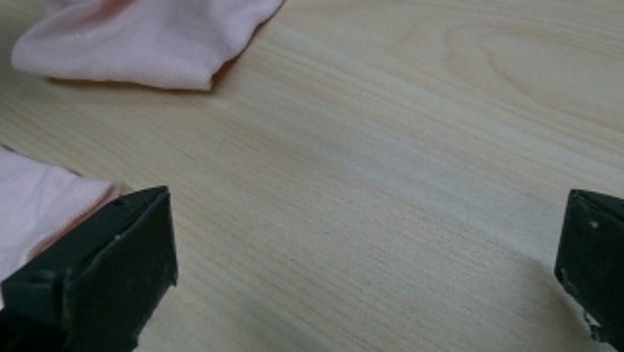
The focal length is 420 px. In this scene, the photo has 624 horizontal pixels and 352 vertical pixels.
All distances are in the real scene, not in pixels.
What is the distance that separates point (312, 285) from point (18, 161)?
0.387 ft

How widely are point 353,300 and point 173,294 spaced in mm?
50

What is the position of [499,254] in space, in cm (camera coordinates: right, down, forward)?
(4.9, 2.0, 10.7)

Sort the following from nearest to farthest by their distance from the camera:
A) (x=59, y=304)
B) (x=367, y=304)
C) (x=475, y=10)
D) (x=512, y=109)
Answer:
(x=59, y=304), (x=367, y=304), (x=512, y=109), (x=475, y=10)

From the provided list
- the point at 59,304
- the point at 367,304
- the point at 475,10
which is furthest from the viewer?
the point at 475,10

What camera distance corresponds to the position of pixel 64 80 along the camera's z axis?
0.180 metres

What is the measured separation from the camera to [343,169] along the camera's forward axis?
0.130 m

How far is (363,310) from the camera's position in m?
0.106

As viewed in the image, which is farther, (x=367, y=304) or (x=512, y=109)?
(x=512, y=109)

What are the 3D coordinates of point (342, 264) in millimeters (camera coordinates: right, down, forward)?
(8, 24, 114)

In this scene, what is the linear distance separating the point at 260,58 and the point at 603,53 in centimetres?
12.0

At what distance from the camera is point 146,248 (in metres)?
0.077

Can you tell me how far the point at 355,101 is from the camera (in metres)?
0.144

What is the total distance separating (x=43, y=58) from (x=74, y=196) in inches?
2.55

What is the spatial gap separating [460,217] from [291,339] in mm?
56

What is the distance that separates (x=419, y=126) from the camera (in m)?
0.133

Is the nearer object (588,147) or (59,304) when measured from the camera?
(59,304)

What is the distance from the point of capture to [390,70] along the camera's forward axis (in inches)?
5.84

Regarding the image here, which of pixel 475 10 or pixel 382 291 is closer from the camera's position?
pixel 382 291

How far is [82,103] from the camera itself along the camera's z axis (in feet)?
0.557

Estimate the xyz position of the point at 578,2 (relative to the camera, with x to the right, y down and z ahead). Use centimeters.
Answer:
(9.7, -6.3, 14.9)

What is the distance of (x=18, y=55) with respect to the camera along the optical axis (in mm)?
169
